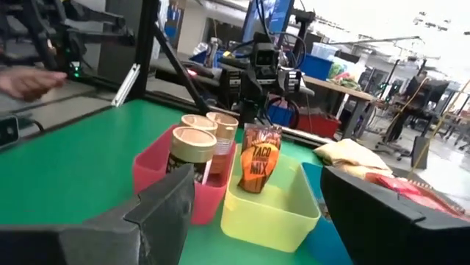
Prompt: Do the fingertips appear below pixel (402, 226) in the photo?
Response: No.

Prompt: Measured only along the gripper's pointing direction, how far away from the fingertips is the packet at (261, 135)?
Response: Roughly 10.4 inches ahead of the tips.

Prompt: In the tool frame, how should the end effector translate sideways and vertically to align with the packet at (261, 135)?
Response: Shift 1.1 inches to the right and 3.2 inches down.

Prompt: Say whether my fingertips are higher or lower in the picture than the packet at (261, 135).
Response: The fingertips are lower in the picture.

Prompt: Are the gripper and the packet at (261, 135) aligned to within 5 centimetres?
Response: no

